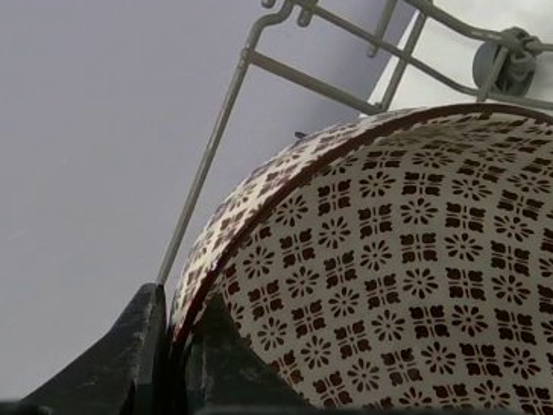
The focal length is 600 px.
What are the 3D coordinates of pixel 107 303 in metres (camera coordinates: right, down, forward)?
(-0.132, 0.074, 0.449)

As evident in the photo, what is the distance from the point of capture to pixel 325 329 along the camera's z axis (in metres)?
0.176

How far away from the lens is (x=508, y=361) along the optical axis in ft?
0.601

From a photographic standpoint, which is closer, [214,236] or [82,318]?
[214,236]

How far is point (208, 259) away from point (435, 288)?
0.093m

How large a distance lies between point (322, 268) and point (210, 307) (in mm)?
55

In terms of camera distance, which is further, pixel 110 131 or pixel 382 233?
pixel 110 131

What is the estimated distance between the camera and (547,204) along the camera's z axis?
16.5 centimetres

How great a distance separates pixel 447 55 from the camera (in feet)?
1.221

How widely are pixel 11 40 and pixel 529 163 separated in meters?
0.292

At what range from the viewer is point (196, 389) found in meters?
0.083

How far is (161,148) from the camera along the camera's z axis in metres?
0.406

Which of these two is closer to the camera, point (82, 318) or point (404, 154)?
point (404, 154)

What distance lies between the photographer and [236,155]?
0.432 m

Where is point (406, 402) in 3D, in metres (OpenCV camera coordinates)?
(0.039, 0.059, 0.184)

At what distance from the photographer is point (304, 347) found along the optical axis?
0.564ft

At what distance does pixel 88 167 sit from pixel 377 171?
0.900 ft
